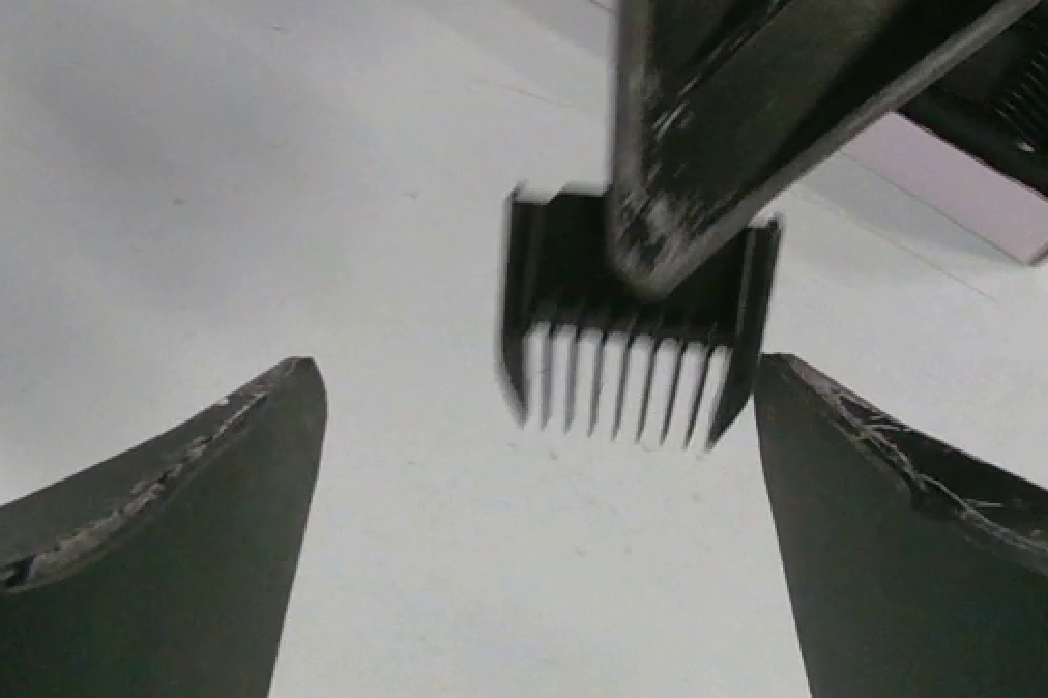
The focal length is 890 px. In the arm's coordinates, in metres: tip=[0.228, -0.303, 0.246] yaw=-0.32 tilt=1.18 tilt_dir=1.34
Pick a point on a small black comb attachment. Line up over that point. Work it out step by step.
Small black comb attachment: at (684, 330)
Where the gripper would land: (662, 472)
Gap right in the picture ≈ 0.024 m
Gap up in the picture ≈ 0.010 m
Picture right, in the arm's axes = (cos(yaw), sin(yaw)) = (cos(-0.32), sin(-0.32)) = (0.949, -0.315)
Picture up, in the arm's axes = (-sin(yaw), cos(yaw)) = (0.315, 0.949)
Move = gap right · picture right + gap up · picture up = 0.024 · (0.949, -0.315) + 0.010 · (0.315, 0.949) = (0.026, 0.002) m
New position = tip + move = (0.228, -0.303) + (0.026, 0.002) = (0.254, -0.301) m
Distance to move = √(0.026² + 0.002²) = 0.026 m
Lined up before the move (within 0.02 m)? 0.026 ≥ 0.02, so no
